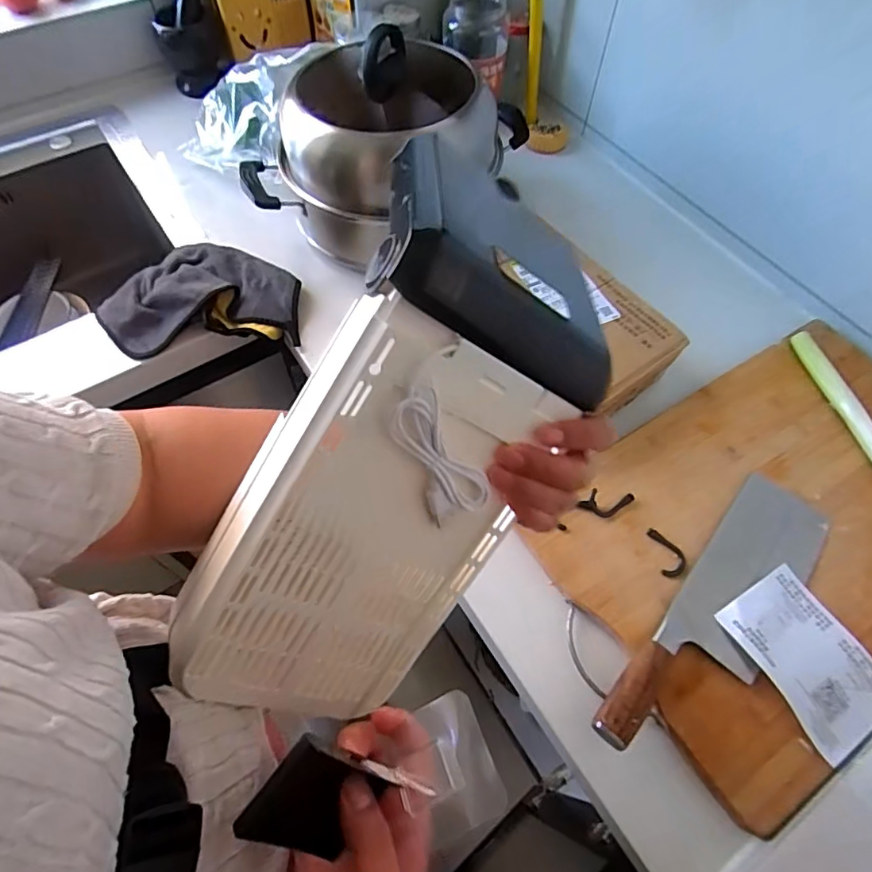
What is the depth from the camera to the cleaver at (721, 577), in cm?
49.1
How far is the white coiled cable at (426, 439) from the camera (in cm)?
28.4
